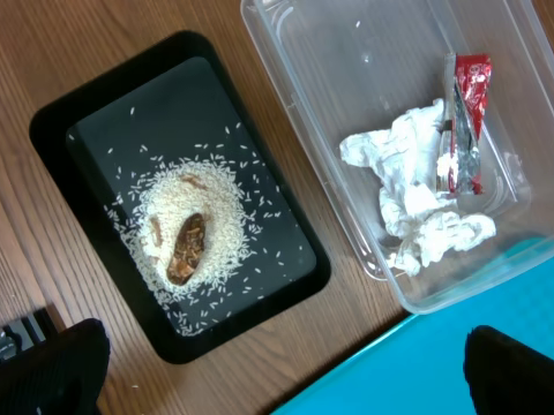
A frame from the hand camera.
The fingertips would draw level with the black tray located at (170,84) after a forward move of 12 in.
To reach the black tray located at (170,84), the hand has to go left.
